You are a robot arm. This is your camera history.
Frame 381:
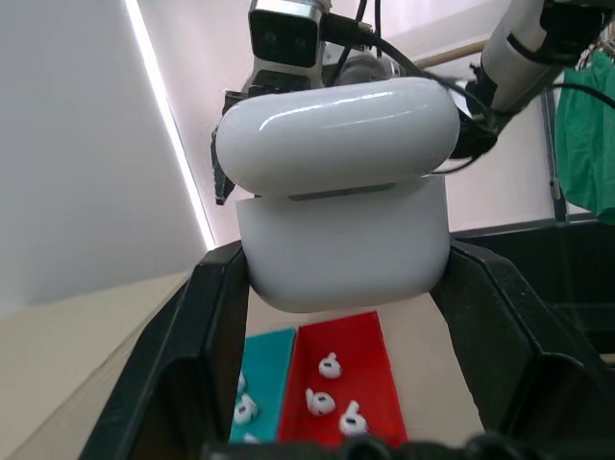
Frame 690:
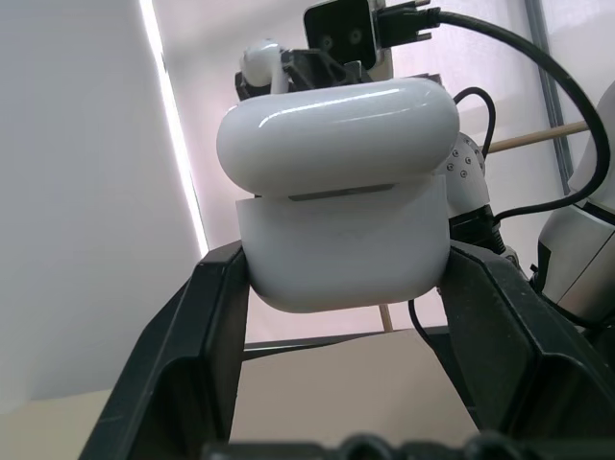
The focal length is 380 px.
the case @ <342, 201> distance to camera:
3.3 inches
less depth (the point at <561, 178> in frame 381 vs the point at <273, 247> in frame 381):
The point at <273, 247> in frame 381
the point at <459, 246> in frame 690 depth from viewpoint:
3.6 inches
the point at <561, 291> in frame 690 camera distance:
11.2 inches
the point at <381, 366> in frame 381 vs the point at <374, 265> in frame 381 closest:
The point at <374, 265> in frame 381
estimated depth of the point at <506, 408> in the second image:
2.6 inches
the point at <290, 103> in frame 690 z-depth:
3.0 inches
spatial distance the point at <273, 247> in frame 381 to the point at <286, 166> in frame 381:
0.8 inches
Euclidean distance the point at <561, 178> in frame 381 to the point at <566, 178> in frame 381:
0.5 inches
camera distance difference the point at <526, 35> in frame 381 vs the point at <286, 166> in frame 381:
7.0 inches
